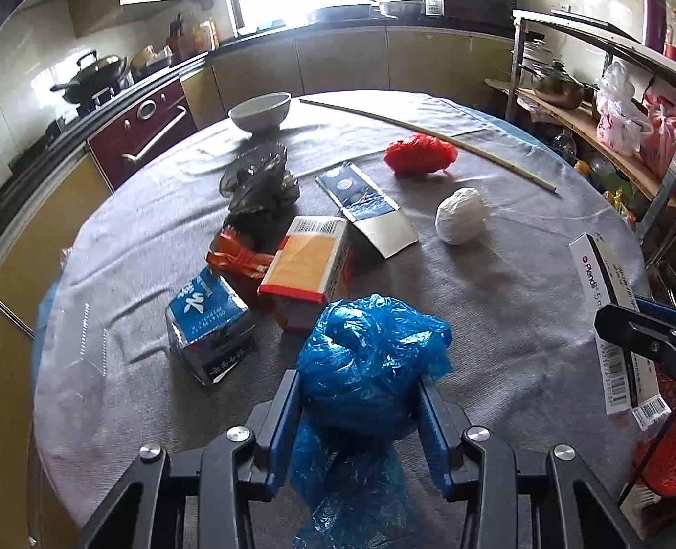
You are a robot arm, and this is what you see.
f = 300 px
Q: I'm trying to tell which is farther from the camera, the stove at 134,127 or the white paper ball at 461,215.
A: The stove.
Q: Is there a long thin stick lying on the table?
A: Yes, a long thin stick lies across the far side of the table.
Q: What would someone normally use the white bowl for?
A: Holding or serving food
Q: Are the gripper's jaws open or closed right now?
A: The jaws are partly open, with blue plastic between them.
